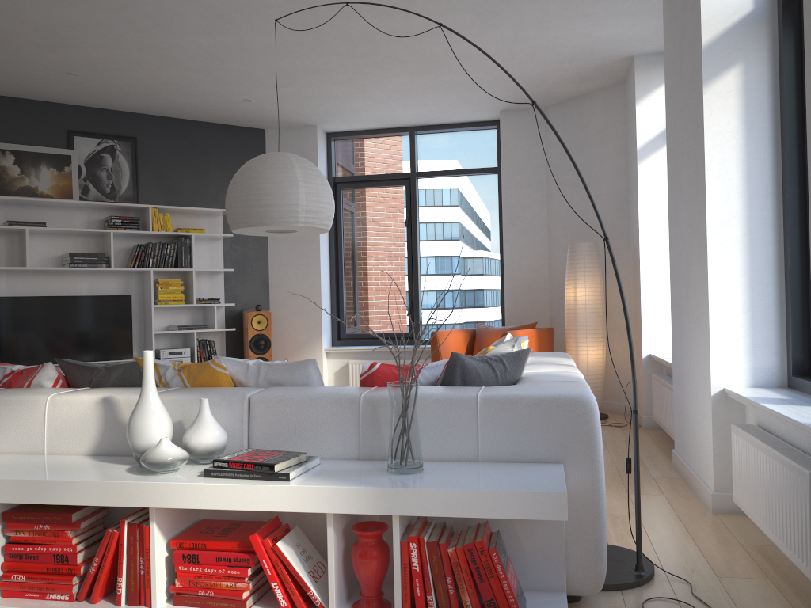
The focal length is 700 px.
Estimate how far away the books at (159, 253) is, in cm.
681.1
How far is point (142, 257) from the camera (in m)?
6.673
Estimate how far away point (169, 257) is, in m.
6.827
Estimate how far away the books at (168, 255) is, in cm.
683.8
